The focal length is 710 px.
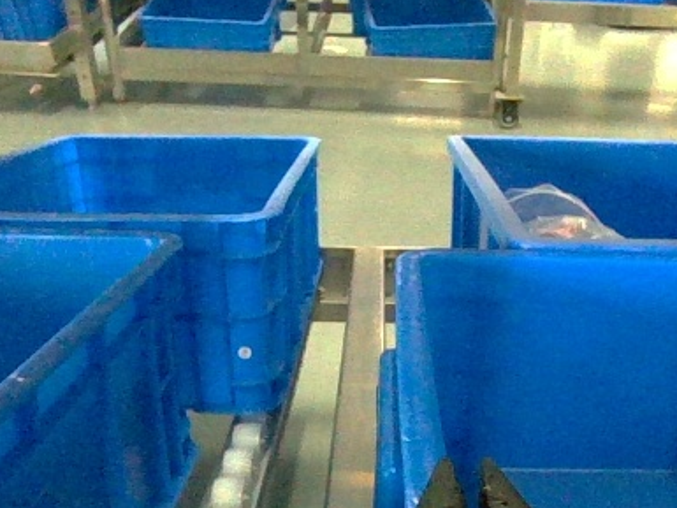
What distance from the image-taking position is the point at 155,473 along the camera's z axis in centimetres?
46.7

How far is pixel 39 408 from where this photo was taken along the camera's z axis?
309 mm

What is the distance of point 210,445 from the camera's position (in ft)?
1.91

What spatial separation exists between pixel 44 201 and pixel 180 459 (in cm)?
47.7

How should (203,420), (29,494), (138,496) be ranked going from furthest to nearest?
1. (203,420)
2. (138,496)
3. (29,494)

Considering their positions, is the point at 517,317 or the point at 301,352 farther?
the point at 301,352

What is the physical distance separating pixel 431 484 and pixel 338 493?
1.339 feet

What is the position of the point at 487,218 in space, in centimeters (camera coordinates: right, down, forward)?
(11.6, -2.7, 55.1)

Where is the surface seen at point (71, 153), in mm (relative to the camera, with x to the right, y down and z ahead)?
(-330, -123, 935)

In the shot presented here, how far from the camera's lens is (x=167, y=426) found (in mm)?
489

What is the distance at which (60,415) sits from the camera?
1.079 ft

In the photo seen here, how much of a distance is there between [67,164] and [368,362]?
1.573 feet

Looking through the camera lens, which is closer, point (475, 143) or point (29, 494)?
point (29, 494)

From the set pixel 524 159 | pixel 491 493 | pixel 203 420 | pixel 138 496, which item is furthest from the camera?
pixel 524 159

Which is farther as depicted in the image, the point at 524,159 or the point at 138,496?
the point at 524,159

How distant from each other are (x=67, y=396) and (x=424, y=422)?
174mm

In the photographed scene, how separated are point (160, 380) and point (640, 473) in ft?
1.11

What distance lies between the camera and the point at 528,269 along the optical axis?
0.45 m

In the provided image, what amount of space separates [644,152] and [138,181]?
64.7cm

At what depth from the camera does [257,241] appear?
1.728 feet

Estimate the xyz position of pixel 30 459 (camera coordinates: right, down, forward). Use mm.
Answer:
(-128, 86, 301)

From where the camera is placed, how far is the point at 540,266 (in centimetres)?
44.5

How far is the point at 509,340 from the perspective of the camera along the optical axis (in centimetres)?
45.9
